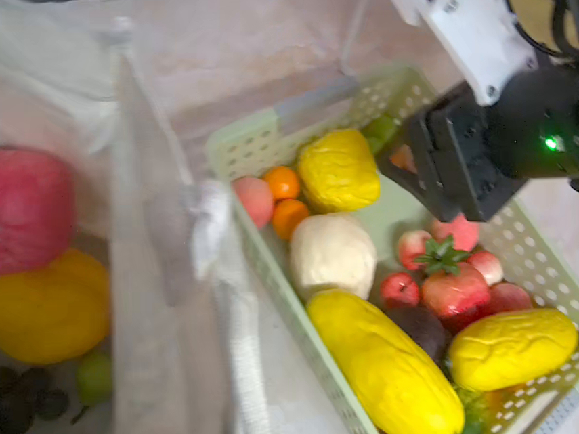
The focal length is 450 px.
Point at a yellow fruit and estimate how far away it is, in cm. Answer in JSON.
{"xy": [405, 393], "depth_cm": 26.9}
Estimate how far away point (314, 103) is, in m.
0.367
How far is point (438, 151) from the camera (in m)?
0.252
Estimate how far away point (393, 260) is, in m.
0.420
